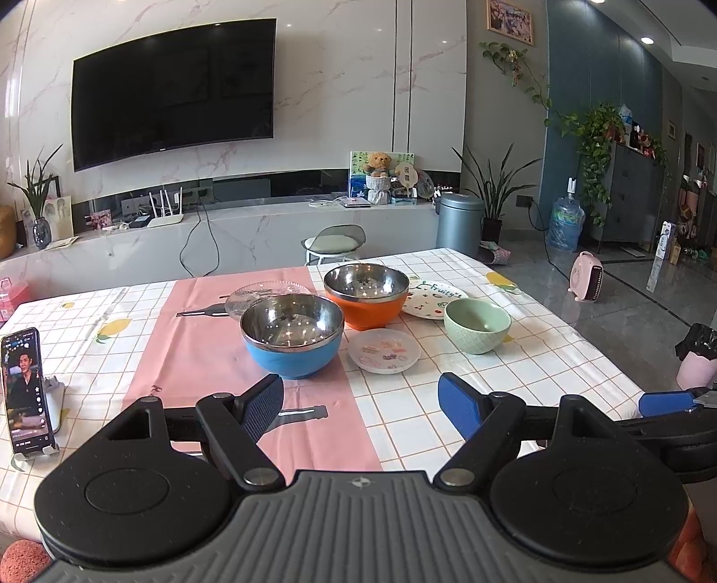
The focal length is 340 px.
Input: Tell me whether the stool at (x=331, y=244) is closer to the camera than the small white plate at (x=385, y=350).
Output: No.
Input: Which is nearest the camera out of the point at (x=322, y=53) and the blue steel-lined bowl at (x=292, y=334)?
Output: The closer one is the blue steel-lined bowl at (x=292, y=334).
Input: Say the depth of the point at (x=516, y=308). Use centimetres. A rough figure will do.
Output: I'd say 57cm.
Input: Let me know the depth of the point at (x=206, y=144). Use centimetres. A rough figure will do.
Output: Maybe 154cm.
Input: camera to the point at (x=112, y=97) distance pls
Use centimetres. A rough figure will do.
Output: About 116cm.
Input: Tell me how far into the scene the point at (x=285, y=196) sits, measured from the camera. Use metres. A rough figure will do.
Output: Estimated at 1.82m.
